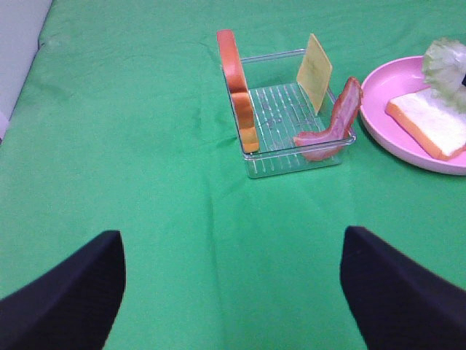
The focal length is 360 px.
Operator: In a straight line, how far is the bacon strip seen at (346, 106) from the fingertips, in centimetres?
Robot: about 35 cm
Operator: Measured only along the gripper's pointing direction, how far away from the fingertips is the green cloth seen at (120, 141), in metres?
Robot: about 0.38 m
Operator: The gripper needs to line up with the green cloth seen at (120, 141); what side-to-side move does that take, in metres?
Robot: 0.15 m left
